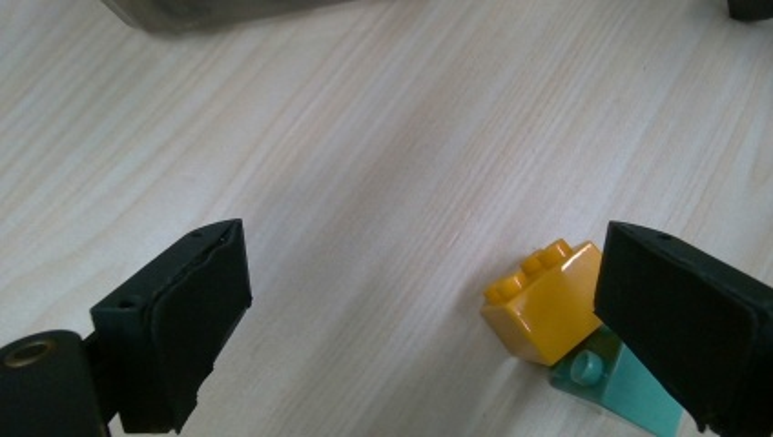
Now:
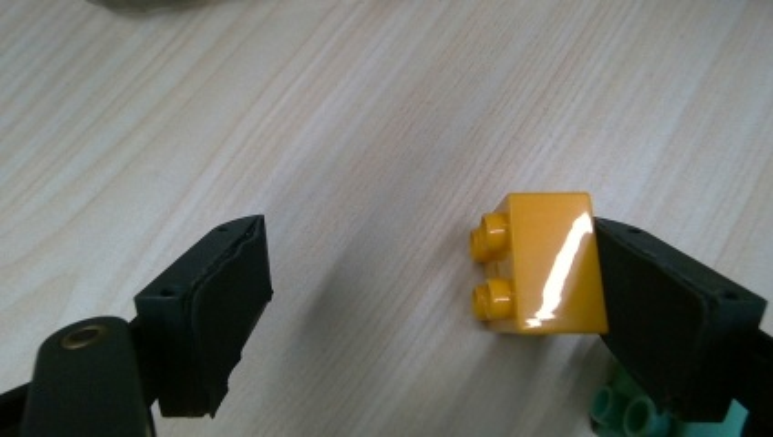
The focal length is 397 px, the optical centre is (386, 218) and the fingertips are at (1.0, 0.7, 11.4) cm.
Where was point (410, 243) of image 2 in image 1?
[414, 242]
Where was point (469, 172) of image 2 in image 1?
[464, 182]
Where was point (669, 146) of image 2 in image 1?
[632, 162]
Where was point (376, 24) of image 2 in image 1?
[384, 50]
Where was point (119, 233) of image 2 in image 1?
[160, 232]
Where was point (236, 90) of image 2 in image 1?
[261, 106]
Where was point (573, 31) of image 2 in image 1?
[554, 61]
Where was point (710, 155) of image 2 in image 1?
[665, 170]
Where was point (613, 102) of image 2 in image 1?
[586, 124]
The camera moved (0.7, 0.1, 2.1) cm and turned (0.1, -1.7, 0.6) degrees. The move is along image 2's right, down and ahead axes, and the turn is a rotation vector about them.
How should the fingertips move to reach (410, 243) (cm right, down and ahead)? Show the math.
Same point in image 1: (414, 242)
Lens distortion: small
With the camera's turn undone = (414, 242) rotated by (-0.1, 1.7, -0.6) degrees = (426, 242)
Disparity in x = 426 - 410 = 16 px
Pixels from centre = 426 - 386 = 40 px
Depth = (focal length × move right - pixels from centre × move ahead) / disparity = (397 × 0.7 - 40 × 2.1) / 16 = (277.9 - 84) / 16 = 193.9 / 16 = 12.1 cm
Right of the camera = (x - centre x) × depth / focal length = (410 - 386) × 12.1 / 397 = 0.7 cm
Down from the camera = (y - centre y) × depth / focal length = (243 - 218) × 12.1 / 397 = 0.8 cm
Offset = (right, down, depth) - fingertips = (0.7, 0.8, 12.1) - (1.0, 0.7, 11.4) = (-0.3, 0.1, 0.7) cm
If I closed now, would that point be between the fingertips? maybe
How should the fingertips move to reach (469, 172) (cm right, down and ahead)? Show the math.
Same point in image 1: (464, 182)
Lens distortion: small, but the parallax is too slight for a reliable depth
Depth ≈ 12.8 cm
Right of the camera = (x - centre x) × depth / focal length = (469 - 386) × 12.8 / 397 = 2.7 cm
Down from the camera = (y - centre y) × depth / focal length = (172 - 218) × 12.8 / 397 = -1.5 cm
Offset = (right, down, depth) - fingertips = (2.7, -1.5, 12.8) - (1.0, 0.7, 11.4) = (1.7, -2.2, 1.4) cm
If I closed now, would that point be between the fingertips? no
